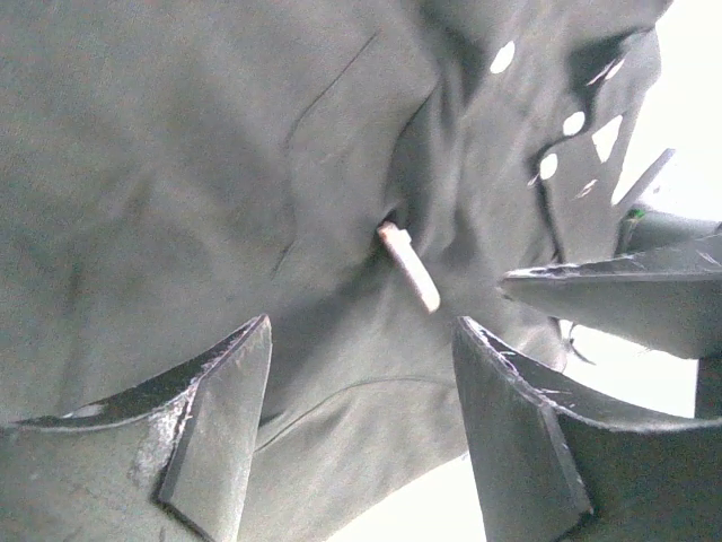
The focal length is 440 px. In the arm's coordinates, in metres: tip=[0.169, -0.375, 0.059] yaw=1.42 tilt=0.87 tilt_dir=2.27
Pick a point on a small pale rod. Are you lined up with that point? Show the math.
Small pale rod: at (408, 267)
Spot straight below the gripper: (301, 298)
Offset right in the image ≈ 0.044 m
Offset up in the image ≈ 0.010 m
Image right, in the arm's axes = (cos(yaw), sin(yaw)) = (cos(1.42), sin(1.42)) = (0.150, 0.989)
Image up, in the arm's axes = (-sin(yaw), cos(yaw)) = (-0.989, 0.150)
Move = offset right × image right + offset up × image up = 0.044 × (0.150, 0.989) + 0.010 × (-0.989, 0.150) = (-0.003, 0.045) m
Target = tip + move = (0.169, -0.375) + (-0.003, 0.045) = (0.166, -0.330) m
Distance to move = √((-0.003)² + 0.045²) = 0.045 m
Lined up (within 0.02 m)? 0.045 ≥ 0.02, so no
